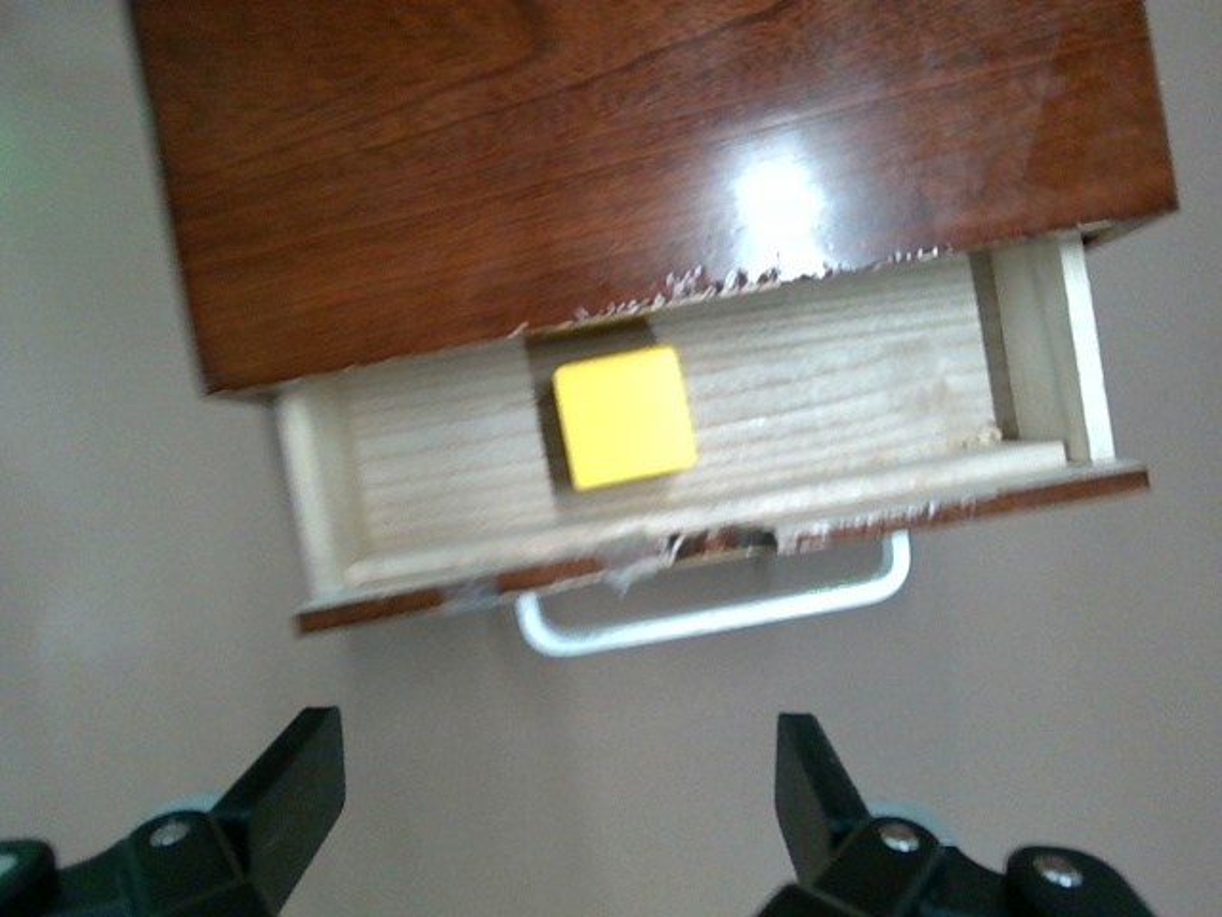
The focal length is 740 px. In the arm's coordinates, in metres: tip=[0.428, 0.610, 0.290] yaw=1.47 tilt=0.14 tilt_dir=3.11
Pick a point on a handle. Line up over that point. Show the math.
Handle: at (554, 640)
Going straight down, the gripper lands at: (599, 566)
Gap right in the picture: about -0.015 m
Gap up in the picture: about -0.013 m
Picture right, in the arm's axes = (cos(yaw), sin(yaw)) = (cos(1.47), sin(1.47)) = (0.101, 0.995)
Picture up, in the arm's axes = (-sin(yaw), cos(yaw)) = (-0.995, 0.101)
Move = gap right * picture right + gap up * picture up = -0.015 * (0.101, 0.995) + (-0.013) * (-0.995, 0.101) = (0.011, -0.016) m
Goal = tip + move = (0.428, 0.610) + (0.011, -0.016) = (0.439, 0.594) m
Length of the move = sqrt(0.011^2 + (-0.016)^2) = 0.019 m
Lined up to begin with (within 0.02 m)? 0.019 < 0.02, so yes
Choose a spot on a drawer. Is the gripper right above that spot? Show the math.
Drawer: at (927, 390)
Going straight down, the gripper lands at: (599, 566)
Gap right in the picture: about 0.154 m
Gap up in the picture: about 0.093 m
Picture right, in the arm's axes = (cos(yaw), sin(yaw)) = (cos(1.47), sin(1.47)) = (0.101, 0.995)
Picture up, in the arm's axes = (-sin(yaw), cos(yaw)) = (-0.995, 0.101)
Move = gap right * picture right + gap up * picture up = 0.154 * (0.101, 0.995) + 0.093 * (-0.995, 0.101) = (-0.077, 0.163) m
Goal = tip + move = (0.428, 0.610) + (-0.077, 0.163) = (0.351, 0.773) m
Length of the move = sqrt((-0.077)^2 + 0.163^2) = 0.180 m
Lined up (within 0.02 m)? 0.180 >= 0.02, so no
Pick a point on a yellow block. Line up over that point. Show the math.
Yellow block: at (621, 402)
Going straight down, the gripper lands at: (599, 566)
Gap right in the picture: about 0.015 m
Gap up in the picture: about 0.085 m
Picture right, in the arm's axes = (cos(yaw), sin(yaw)) = (cos(1.47), sin(1.47)) = (0.101, 0.995)
Picture up, in the arm's axes = (-sin(yaw), cos(yaw)) = (-0.995, 0.101)
Move = gap right * picture right + gap up * picture up = 0.015 * (0.101, 0.995) + 0.085 * (-0.995, 0.101) = (-0.083, 0.024) m
Goal = tip + move = (0.428, 0.610) + (-0.083, 0.024) = (0.345, 0.634) m
Length of the move = sqrt((-0.083)^2 + 0.024^2) = 0.086 m
Lined up to begin with (within 0.02 m)? 0.086 >= 0.02, so no
